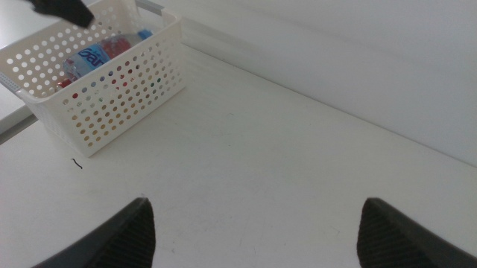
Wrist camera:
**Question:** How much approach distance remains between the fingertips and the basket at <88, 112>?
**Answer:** 37.9 centimetres

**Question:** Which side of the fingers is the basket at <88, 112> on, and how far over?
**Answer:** 23.0 centimetres left

